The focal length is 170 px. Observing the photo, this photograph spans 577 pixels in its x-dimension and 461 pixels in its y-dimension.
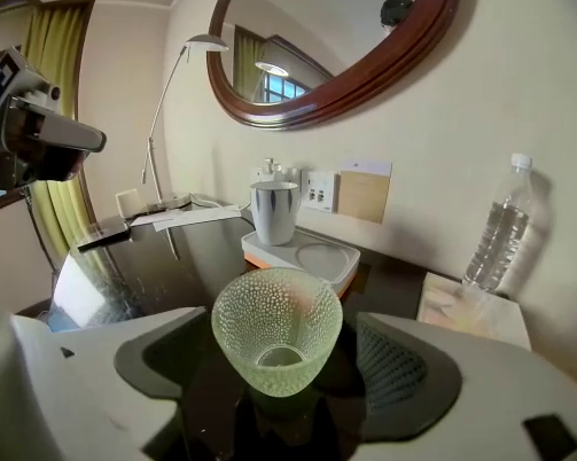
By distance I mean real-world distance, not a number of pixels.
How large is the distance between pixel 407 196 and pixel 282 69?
0.407 metres

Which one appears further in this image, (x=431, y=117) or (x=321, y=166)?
(x=321, y=166)

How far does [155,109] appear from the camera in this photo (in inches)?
34.68

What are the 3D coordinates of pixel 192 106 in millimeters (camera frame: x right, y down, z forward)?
(-466, -605, 660)

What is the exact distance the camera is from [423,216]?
0.265m

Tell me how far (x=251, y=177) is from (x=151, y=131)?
459 millimetres

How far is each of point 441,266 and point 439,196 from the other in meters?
0.132

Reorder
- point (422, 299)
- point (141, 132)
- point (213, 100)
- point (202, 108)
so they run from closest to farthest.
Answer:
point (422, 299) → point (213, 100) → point (202, 108) → point (141, 132)

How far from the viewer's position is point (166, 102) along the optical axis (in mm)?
869

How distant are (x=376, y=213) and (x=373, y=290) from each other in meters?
0.157

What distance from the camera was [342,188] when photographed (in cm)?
35.3

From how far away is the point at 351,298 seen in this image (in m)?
0.227

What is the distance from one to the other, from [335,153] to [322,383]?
0.373m

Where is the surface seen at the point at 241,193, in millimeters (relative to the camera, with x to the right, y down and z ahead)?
(-166, -131, 588)

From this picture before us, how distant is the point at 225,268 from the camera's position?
0.926 feet

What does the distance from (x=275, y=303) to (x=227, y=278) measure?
178 mm

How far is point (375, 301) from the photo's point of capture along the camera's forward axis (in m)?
0.219

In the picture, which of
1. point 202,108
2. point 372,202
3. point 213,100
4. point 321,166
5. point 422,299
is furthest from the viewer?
point 202,108

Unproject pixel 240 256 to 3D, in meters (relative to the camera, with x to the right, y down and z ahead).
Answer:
(-0.091, 0.049, 0.319)

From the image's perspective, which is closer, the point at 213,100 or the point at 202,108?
the point at 213,100

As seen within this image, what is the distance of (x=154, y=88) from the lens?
2.659 ft

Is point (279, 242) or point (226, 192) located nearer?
point (279, 242)

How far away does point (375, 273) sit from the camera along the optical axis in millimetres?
276
